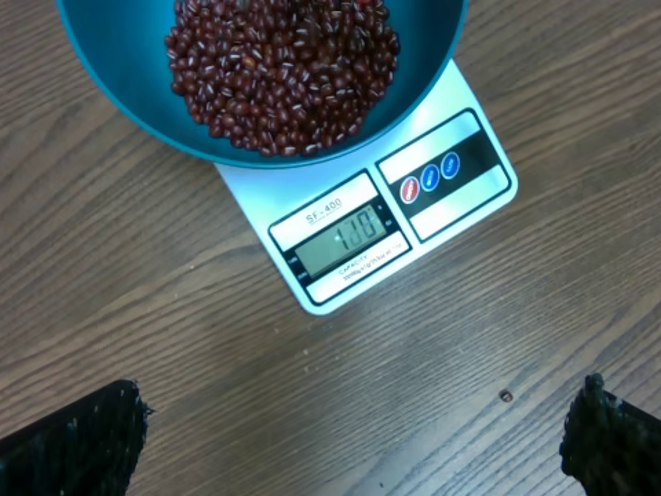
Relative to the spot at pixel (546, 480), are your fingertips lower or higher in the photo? higher
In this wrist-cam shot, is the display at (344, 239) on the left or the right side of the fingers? left
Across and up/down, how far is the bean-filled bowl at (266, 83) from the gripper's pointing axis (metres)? 0.048 to the left, 0.049 up
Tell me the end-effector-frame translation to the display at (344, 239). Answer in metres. 0.011 to the left, 0.039 down, 0.170 forward
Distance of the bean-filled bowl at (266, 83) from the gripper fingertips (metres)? 0.179
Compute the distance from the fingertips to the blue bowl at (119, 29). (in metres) 0.208
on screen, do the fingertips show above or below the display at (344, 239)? below
